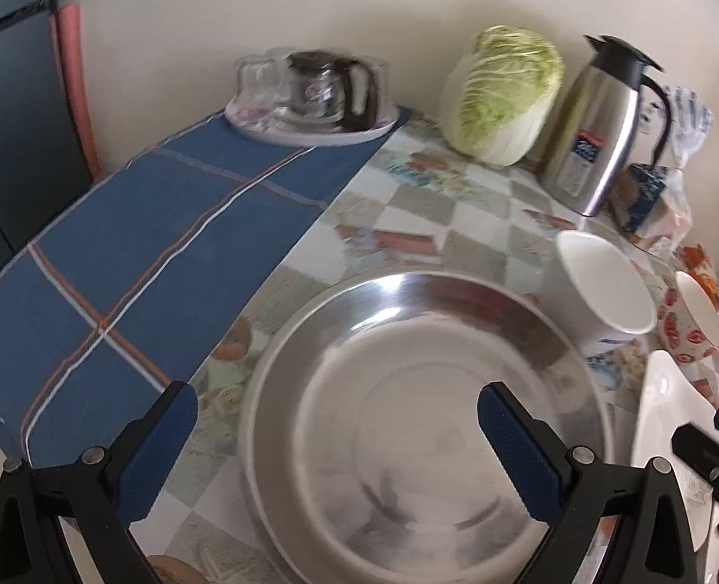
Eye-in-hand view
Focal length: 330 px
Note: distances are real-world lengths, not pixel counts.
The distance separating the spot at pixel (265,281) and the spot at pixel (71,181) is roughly 117.8cm.
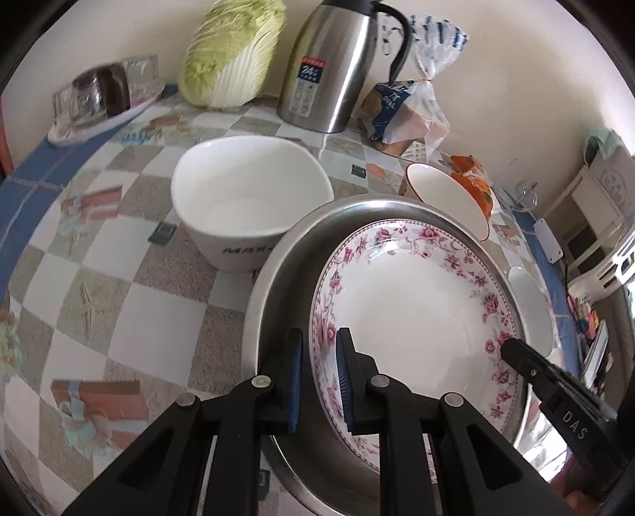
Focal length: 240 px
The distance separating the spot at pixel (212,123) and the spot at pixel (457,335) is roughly 39.8cm.
